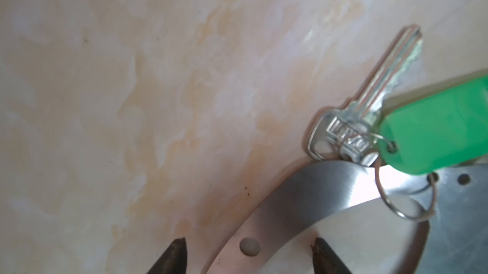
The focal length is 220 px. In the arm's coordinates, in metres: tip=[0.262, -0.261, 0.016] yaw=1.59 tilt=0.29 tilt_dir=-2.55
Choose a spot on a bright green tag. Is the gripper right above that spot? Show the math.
Bright green tag: at (451, 127)
Going straight down, the gripper lands at: (249, 238)
Error right in the image: about 0.069 m
Error up in the image: about 0.053 m
Image right, in the arm's axes = (cos(yaw), sin(yaw)) = (cos(1.59), sin(1.59)) = (-0.019, 1.000)
Image up, in the arm's axes = (-sin(yaw), cos(yaw)) = (-1.000, -0.019)
Move = error right * image right + error up * image up = 0.069 * (-0.019, 1.000) + 0.053 * (-1.000, -0.019) = (-0.054, 0.068) m
Target = tip + move = (0.262, -0.261) + (-0.054, 0.068) = (0.208, -0.193) m
Length of the move = sqrt((-0.054)^2 + 0.068^2) = 0.087 m
Lined up (within 0.02 m)? 0.087 >= 0.02, so no
